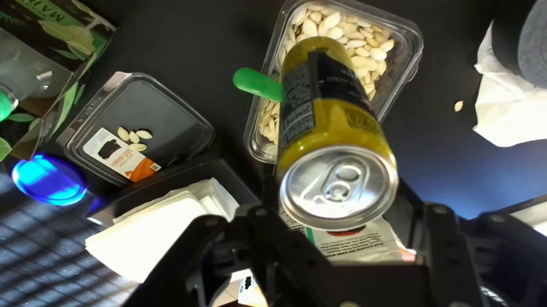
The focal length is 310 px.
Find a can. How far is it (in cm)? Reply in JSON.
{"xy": [337, 115], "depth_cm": 14.0}
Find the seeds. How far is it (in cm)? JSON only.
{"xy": [372, 50], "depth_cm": 31.3}
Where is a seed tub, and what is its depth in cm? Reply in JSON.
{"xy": [401, 70], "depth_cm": 30.7}
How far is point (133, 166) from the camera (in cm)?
43.7
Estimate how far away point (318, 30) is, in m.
0.30
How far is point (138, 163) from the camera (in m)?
0.43
